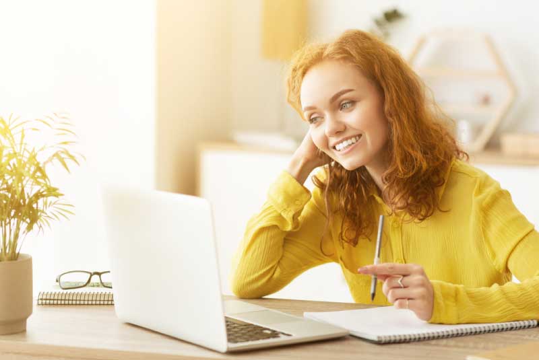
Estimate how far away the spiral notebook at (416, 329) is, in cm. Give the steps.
Edge pixels: (305, 313), (537, 324)
Real size ~ 38.4 cm
Apparent size = sqrt((537 - 305)**2 + (324 - 313)**2) = 232 px
Focal length ~ 1510 px
Distance = focal length * real size / apparent size = 1510 * 38.4 / 232 = 249.9 cm
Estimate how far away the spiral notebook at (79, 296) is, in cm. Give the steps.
Edge pixels: (36, 296), (113, 296)
Real size ~ 13.6 cm
Apparent size = 113 - 36 = 77 px
Distance = focal length * real size / apparent size = 1510 * 13.6 / 77 = 266.7 cm
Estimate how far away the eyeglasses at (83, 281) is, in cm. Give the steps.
Edge pixels: (55, 280), (111, 279)
Real size ~ 10.4 cm
Apparent size = sqrt((111 - 55)**2 + (280 - 279)**2) = 56 px
Distance = focal length * real size / apparent size = 1510 * 10.4 / 56 = 280.4 cm
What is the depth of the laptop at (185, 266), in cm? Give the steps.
Edge pixels: (108, 257), (346, 332)
Real size ~ 40.0 cm
Apparent size = sqrt((346 - 108)**2 + (332 - 257)**2) = 250 px
Distance = focal length * real size / apparent size = 1510 * 40.0 / 250 = 241.6 cm
